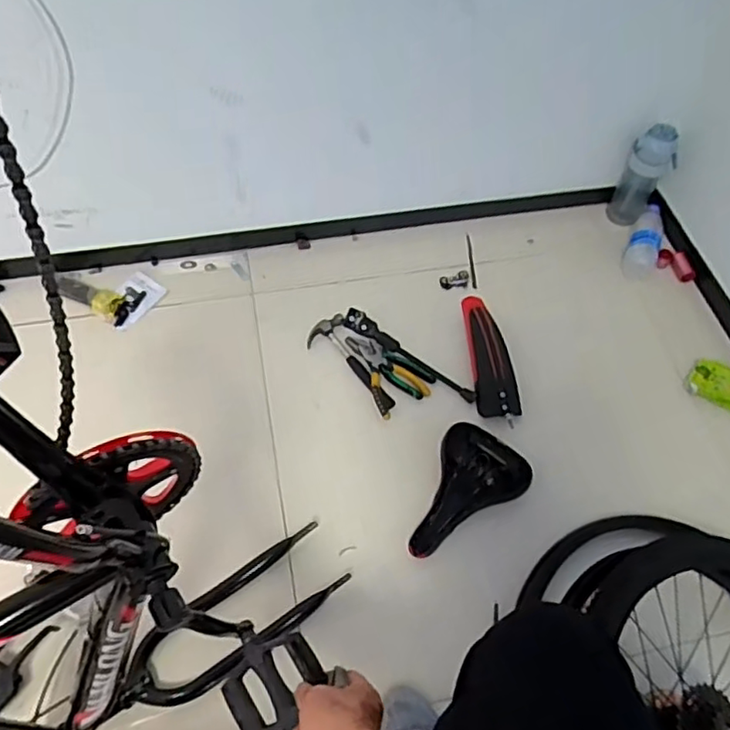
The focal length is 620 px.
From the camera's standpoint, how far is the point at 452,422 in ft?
3.56

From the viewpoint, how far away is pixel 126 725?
0.89 metres

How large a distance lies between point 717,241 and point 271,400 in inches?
34.23

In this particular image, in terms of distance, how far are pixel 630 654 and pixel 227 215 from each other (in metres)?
1.04

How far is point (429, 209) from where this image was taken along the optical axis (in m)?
1.32

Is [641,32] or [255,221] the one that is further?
[255,221]

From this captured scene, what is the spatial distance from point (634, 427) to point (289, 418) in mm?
716

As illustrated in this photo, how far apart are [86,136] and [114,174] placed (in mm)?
81

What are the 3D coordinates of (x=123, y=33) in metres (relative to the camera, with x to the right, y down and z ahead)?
(-0.405, -0.555, 1.033)

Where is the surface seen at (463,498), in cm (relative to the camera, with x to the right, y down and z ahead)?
(15.8, 21.4, 99.3)

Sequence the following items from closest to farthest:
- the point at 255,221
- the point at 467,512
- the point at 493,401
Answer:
the point at 467,512 < the point at 493,401 < the point at 255,221

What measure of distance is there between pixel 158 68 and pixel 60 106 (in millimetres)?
183

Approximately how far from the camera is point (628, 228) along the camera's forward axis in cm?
131.7

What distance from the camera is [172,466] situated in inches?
22.44

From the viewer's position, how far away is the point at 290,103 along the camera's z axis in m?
1.13

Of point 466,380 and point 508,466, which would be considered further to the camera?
point 466,380

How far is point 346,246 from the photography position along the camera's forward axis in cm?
133.8

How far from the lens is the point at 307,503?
1.04 metres

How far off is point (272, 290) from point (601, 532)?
77.6 cm

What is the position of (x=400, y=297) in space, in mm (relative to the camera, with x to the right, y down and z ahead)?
(72, -139, 1271)

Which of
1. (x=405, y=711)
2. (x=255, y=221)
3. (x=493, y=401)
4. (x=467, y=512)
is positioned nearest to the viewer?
(x=405, y=711)

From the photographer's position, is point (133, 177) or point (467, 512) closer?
point (467, 512)

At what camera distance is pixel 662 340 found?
47.01 inches
